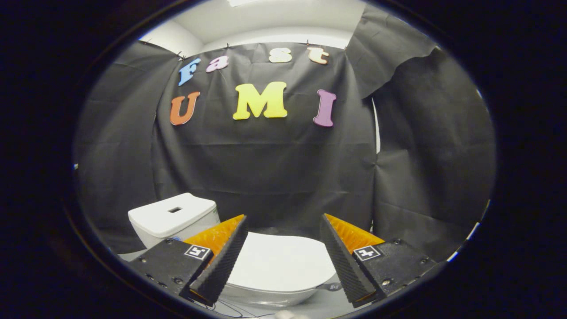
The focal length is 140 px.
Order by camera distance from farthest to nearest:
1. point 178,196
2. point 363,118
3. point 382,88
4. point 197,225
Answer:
point 363,118 > point 382,88 > point 178,196 > point 197,225

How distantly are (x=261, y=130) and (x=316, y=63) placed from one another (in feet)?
2.752

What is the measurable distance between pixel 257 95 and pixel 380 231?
147.2 cm

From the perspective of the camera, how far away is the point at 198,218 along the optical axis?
1.325 feet

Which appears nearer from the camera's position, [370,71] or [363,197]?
[370,71]

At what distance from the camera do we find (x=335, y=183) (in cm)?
103.4

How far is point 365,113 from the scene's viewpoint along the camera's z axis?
874 mm

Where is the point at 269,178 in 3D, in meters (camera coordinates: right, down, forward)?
(-0.131, 0.139, 1.030)

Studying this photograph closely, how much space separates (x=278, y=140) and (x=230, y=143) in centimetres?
36.2

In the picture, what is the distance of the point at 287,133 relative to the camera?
998 millimetres

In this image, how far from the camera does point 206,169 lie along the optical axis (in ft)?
3.331

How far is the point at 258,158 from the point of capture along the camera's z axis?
1.011m

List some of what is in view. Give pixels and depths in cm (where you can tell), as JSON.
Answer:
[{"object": "pale floor strip", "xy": [319, 306]}, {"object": "white tank", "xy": [172, 217]}, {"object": "black cloth wall", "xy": [274, 177], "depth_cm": 103.1}]

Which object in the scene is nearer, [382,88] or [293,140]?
[382,88]

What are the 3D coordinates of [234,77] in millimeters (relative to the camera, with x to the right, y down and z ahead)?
(-450, -817, 946)

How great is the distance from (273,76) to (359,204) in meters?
1.331

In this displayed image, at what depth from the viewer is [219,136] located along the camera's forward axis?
0.991 meters

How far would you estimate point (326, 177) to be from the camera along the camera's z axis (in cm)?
104.5
